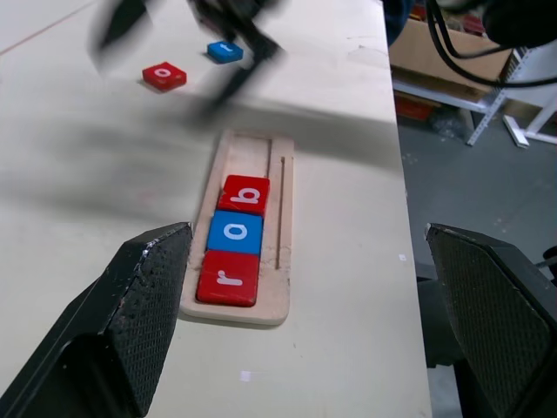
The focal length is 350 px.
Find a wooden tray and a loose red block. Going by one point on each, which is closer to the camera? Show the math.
Wooden tray: pixel (262, 157), depth ≈ 27.4 cm
Loose red block: pixel (164, 77), depth ≈ 31.7 cm
Compare the depths: 27.4 < 31.7
Closer: wooden tray
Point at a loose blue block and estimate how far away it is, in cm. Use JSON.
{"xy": [224, 52], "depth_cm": 37.3}
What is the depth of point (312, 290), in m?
0.205
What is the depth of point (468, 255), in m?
0.082
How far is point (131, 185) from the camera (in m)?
0.235
